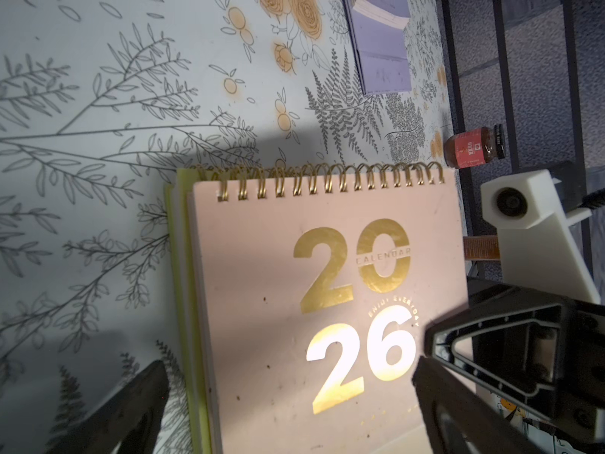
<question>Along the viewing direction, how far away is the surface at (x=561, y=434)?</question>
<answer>15.2 cm</answer>
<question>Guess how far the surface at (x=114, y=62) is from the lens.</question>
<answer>10.2 cm</answer>
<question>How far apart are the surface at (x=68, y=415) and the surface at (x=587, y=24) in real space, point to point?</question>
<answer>80.3 cm</answer>
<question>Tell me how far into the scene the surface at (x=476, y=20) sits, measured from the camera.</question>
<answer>56.0 cm</answer>
